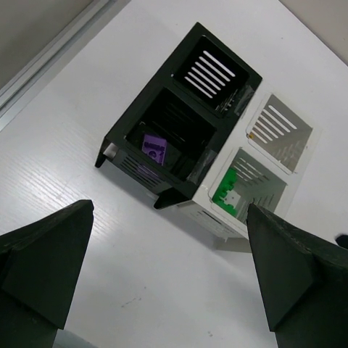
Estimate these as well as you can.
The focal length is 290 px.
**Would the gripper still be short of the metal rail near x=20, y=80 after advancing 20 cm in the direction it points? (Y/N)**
Y

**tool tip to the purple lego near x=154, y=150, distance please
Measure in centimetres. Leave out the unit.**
24.4

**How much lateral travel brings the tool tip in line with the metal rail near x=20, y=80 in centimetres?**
left: 21.7

